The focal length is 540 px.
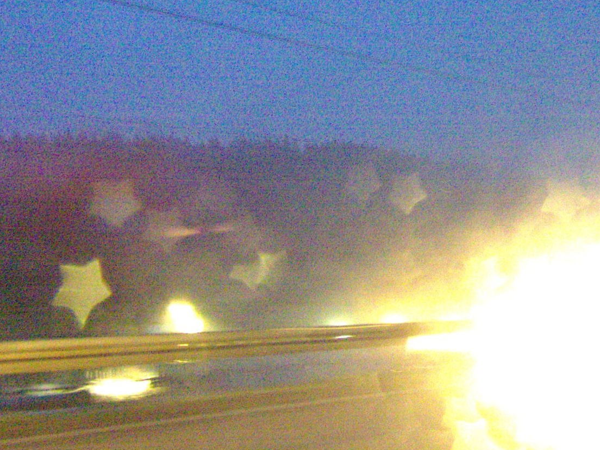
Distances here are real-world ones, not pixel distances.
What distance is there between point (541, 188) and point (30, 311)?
2114cm

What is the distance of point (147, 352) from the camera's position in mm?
5879

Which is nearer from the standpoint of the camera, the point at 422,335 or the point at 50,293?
the point at 422,335

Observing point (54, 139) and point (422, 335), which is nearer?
point (422, 335)

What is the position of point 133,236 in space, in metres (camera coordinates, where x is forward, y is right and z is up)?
(20.41, -6.13, -0.44)

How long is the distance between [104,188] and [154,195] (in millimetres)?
2021

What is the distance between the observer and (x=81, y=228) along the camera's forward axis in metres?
22.3

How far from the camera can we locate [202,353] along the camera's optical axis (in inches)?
240

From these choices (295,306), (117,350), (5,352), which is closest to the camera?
(5,352)

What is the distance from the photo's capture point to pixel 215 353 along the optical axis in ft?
20.2

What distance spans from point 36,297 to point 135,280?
411 cm

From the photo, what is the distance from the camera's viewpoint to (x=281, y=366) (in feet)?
87.4

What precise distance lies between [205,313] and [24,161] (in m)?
17.0

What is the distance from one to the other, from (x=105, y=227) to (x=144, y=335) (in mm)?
17617

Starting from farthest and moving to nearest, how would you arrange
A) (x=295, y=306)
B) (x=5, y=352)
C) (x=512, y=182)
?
(x=512, y=182)
(x=295, y=306)
(x=5, y=352)

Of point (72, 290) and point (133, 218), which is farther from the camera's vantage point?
point (72, 290)

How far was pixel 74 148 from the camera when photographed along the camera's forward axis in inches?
929

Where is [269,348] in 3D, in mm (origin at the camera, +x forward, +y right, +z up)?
(6474, -358, -1446)

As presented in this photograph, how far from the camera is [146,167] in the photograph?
2227cm

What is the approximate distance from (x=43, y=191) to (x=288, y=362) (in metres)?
13.4

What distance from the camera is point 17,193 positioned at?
960 inches

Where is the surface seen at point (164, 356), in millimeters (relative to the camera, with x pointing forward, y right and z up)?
(5947, -1480, -1404)

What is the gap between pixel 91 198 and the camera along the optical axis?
2009cm
